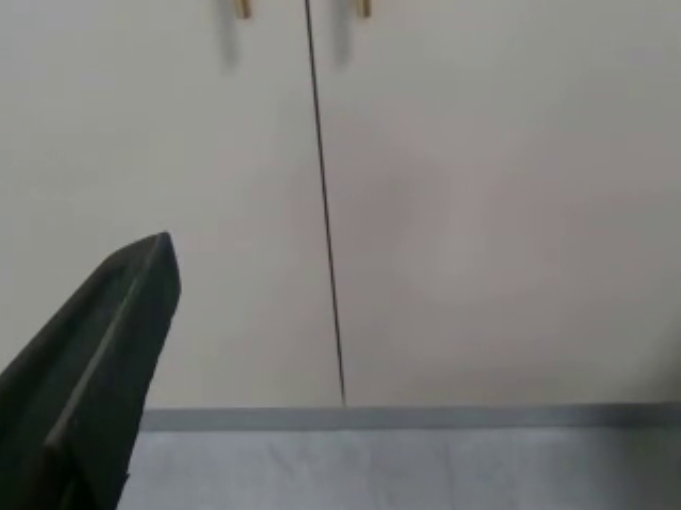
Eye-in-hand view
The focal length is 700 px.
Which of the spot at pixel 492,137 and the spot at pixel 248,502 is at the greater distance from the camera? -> The spot at pixel 248,502
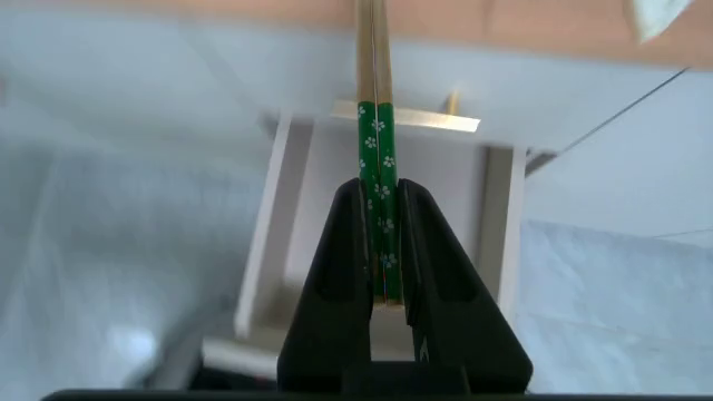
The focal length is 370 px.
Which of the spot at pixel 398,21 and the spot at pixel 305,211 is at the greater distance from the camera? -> The spot at pixel 305,211
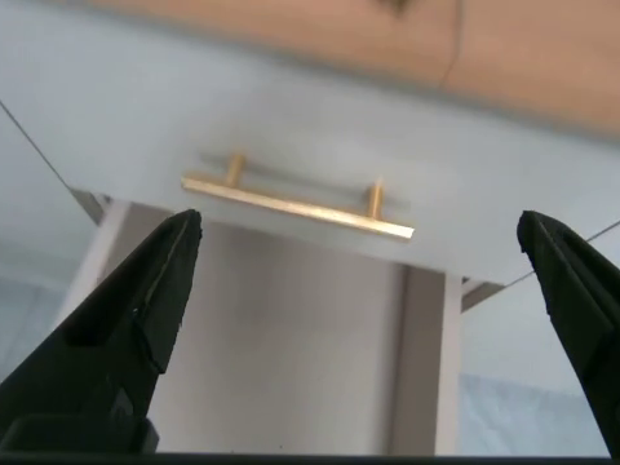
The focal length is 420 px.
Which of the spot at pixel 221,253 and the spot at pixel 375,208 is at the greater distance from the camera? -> The spot at pixel 221,253
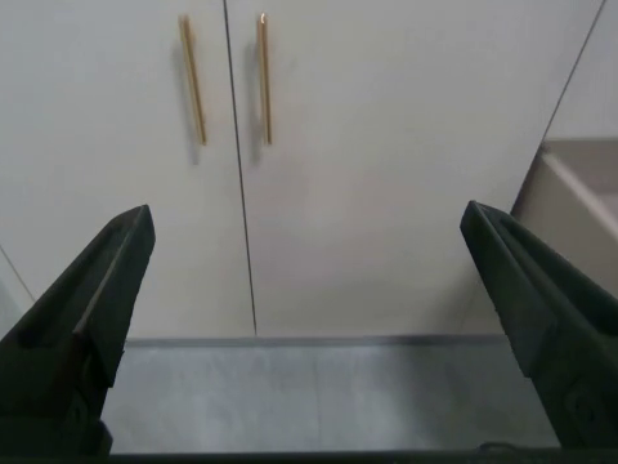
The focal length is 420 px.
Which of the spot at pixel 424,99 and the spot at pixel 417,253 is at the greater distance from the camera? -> The spot at pixel 417,253
